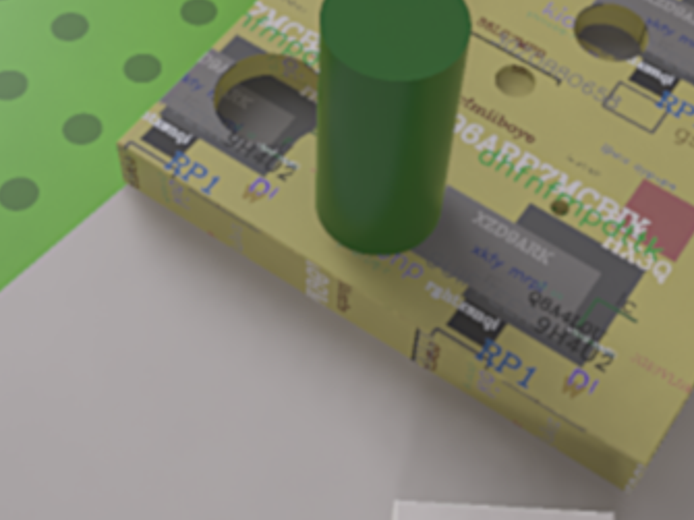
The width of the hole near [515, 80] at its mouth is 1 cm.
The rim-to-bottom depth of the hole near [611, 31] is 1 cm.
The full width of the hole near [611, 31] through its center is 2 cm.
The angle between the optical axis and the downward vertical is 31 degrees.
